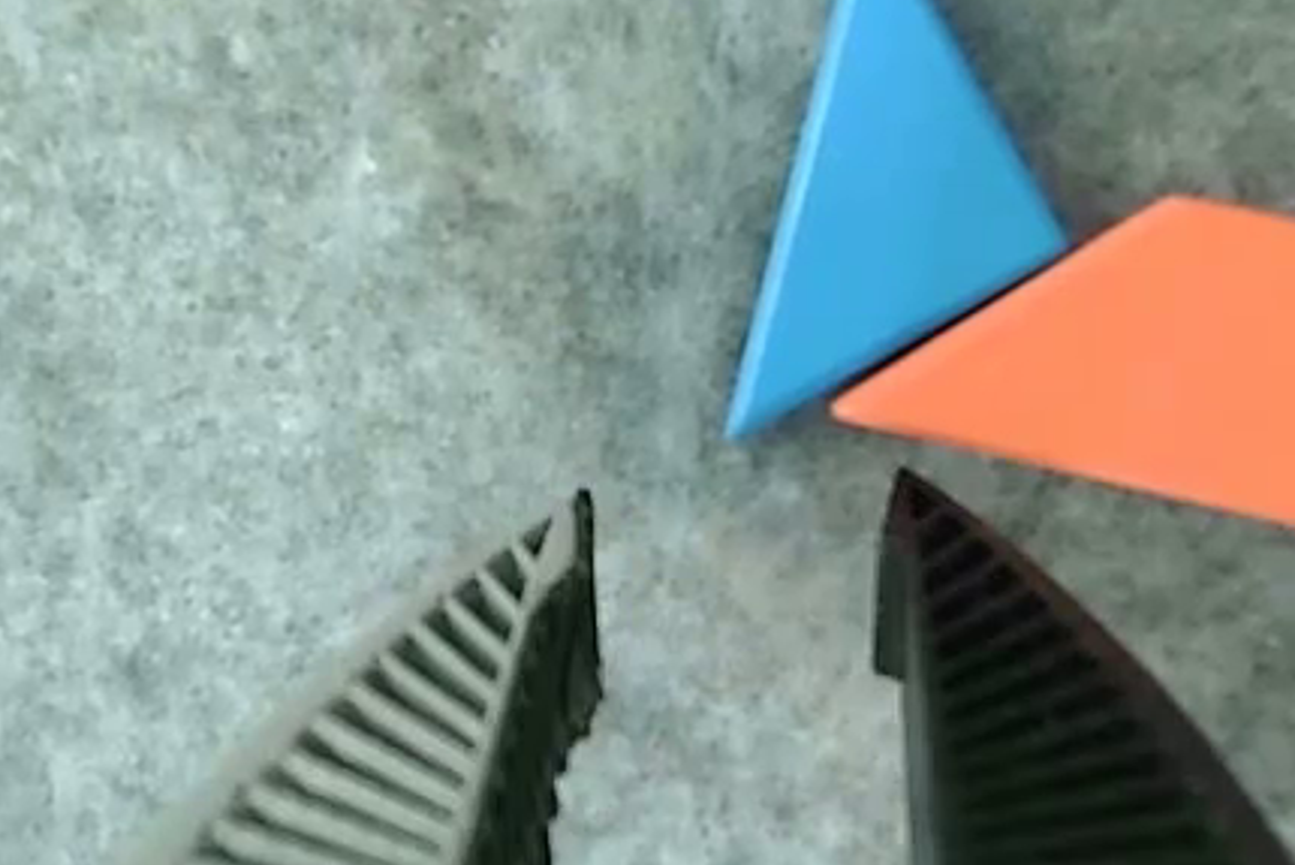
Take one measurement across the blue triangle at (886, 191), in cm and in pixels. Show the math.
Real size ≈ 2.4 cm
Opposite edges: (789, 166), (1063, 239)
Size in pixels = √((1063 - 789)² + (239 - 166)²) = 284 px
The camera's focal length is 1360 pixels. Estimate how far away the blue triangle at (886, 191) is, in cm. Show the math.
Depth = focal length · real size / size in pixels = 1360 · 2.4 / 284 = 11.5 cm
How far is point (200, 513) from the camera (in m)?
0.134
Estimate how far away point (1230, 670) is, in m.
0.128
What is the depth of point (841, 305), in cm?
11.5
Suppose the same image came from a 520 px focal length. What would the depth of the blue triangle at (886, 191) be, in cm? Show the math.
Depth = focal length · real size / size in pixels = 520 · 2.4 / 284 = 4.4 cm
